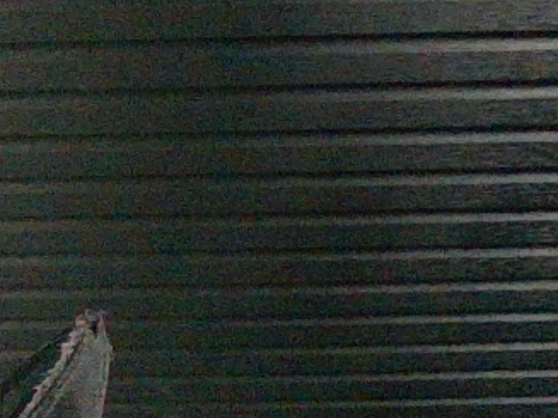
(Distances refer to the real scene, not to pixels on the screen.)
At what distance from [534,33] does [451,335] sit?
0.550 feet

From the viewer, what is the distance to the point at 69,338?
93mm

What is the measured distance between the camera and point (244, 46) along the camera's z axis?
0.280 metres

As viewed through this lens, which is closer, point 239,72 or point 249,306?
point 239,72

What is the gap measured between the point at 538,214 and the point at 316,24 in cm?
14.2

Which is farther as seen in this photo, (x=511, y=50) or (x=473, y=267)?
(x=473, y=267)

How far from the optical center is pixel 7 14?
0.280 m

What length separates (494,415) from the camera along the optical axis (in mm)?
396

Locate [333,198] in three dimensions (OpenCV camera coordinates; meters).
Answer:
(0.026, -0.005, 0.321)

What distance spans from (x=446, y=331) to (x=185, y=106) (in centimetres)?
18.2

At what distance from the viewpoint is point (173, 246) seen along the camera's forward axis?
343mm

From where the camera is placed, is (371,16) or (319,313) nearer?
(371,16)

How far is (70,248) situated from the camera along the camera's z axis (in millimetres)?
346

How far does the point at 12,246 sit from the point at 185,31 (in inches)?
5.81

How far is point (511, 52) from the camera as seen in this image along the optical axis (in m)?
0.279

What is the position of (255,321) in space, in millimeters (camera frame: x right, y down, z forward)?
(-12, 59, 367)

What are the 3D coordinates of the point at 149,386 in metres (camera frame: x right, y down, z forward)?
(-0.066, 0.091, 0.365)

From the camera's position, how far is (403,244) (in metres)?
0.335

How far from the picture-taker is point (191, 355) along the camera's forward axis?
0.384m

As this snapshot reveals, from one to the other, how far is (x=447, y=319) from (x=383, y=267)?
0.051m

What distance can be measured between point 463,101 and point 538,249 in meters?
0.093
